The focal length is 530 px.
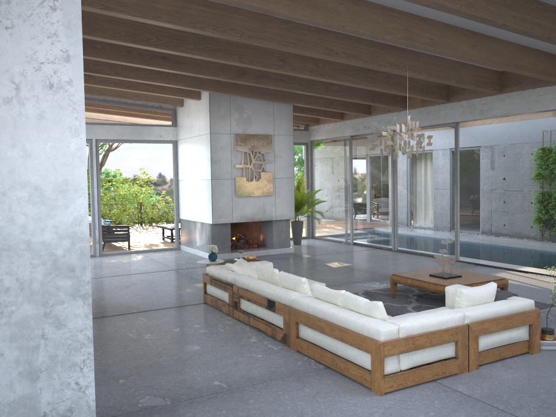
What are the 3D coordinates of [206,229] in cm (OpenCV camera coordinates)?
(-157, 46, 1167)

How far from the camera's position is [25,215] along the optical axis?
2.09 metres

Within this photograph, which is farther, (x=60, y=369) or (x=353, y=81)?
(x=353, y=81)

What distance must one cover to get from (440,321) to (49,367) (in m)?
3.33

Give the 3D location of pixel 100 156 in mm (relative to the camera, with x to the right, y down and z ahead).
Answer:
(-4075, -1186, 12155)

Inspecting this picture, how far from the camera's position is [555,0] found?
6.15 metres

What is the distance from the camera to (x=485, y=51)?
7.48 meters

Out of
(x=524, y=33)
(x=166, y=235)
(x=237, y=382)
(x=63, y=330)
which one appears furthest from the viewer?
(x=166, y=235)

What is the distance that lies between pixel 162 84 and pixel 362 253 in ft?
18.5

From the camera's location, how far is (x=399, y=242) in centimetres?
1208

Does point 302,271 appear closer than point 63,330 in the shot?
No

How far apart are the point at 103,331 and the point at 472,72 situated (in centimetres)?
710

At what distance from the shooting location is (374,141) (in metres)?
6.92

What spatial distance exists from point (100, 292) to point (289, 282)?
3821mm

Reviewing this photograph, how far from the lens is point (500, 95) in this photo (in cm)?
944

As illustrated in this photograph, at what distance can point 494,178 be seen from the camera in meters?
14.7

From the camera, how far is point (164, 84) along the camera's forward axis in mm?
10055

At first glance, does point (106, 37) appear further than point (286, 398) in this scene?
Yes

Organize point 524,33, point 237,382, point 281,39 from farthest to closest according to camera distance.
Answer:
point 281,39 > point 524,33 > point 237,382

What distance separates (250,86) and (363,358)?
25.0 ft

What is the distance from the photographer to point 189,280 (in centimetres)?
914

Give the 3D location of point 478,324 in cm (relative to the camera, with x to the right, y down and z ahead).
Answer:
(176, 102, 472)

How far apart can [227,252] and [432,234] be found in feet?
14.3
